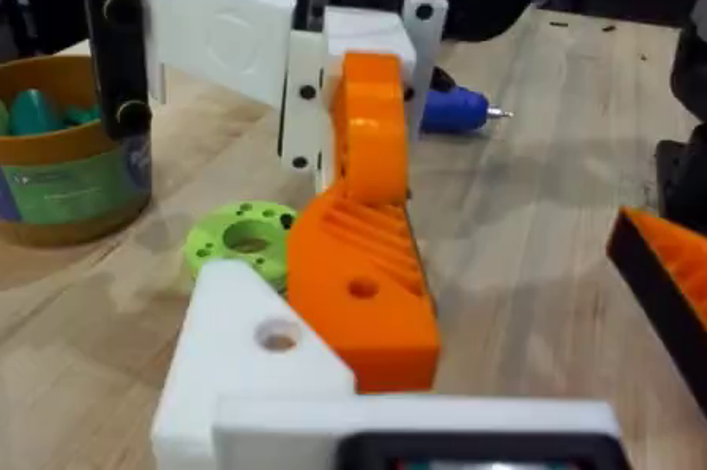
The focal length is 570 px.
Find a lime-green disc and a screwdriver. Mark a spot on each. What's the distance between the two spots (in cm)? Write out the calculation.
Lime-green disc: pixel (239, 232), depth ~ 42.3 cm
Screwdriver: pixel (460, 109), depth ~ 55.0 cm
Difference in the image plane ~ 21.7 cm
Depth difference = 55.0 - 42.3 = 12.7 cm
Straight-line distance = sqrt(difference in the image plane**2 + depth difference**2) = sqrt(21.7**2 + 12.7**2) = 25.1 cm
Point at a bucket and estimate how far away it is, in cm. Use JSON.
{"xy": [60, 183], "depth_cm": 38.7}
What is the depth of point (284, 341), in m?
0.150
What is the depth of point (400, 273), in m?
0.159
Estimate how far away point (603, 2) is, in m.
1.656
